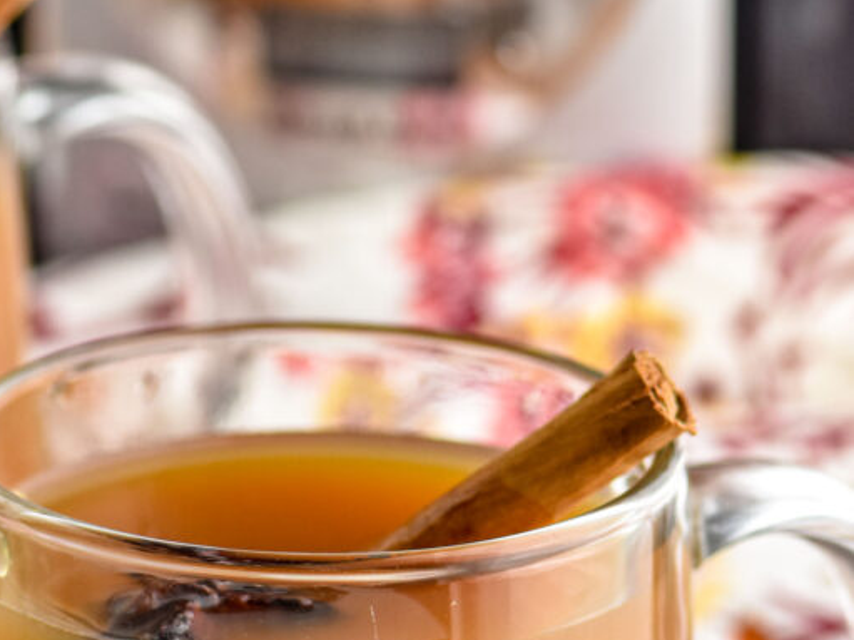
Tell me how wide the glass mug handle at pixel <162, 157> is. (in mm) Just about 27 mm.
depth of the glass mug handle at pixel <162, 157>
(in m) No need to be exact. About 0.61 m.
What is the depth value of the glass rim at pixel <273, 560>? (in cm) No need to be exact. 40 cm.
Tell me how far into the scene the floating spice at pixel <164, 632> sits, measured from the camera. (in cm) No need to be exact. Its depth is about 41 cm.
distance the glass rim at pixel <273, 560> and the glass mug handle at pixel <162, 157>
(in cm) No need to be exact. Estimated: 23 cm.
